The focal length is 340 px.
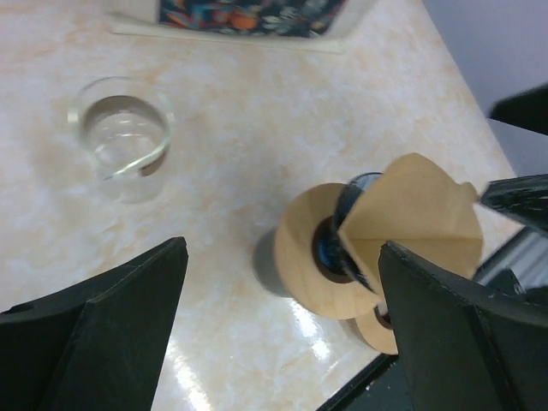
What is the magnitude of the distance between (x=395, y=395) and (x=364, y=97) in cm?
43.2

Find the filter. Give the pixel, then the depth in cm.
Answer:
(415,214), 23.3 cm

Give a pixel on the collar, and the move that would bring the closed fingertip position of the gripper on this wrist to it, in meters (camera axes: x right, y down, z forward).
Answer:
[301,257], offset (0.019, 0.024, 0.132)

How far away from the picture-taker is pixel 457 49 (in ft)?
2.074

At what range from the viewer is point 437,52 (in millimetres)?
610

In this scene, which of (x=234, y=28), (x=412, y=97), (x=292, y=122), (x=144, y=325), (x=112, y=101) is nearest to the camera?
(x=144, y=325)

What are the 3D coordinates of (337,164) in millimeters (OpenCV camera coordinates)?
(86, -59, 483)

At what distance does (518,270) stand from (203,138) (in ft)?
1.851

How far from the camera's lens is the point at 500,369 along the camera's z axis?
0.214 ft

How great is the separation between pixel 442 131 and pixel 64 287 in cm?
59.3

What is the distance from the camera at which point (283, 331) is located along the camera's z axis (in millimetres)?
409

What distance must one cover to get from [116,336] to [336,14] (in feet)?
1.527

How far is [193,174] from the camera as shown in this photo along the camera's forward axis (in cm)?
40.6

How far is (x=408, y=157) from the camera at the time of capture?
21.5cm

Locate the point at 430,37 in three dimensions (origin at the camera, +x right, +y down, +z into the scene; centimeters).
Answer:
(28.0, -31.1, 61.0)

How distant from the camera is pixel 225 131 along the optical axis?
43.2 cm

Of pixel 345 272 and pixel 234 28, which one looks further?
pixel 234 28

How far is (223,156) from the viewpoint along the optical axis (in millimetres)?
424

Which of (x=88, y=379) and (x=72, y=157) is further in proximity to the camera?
(x=72, y=157)
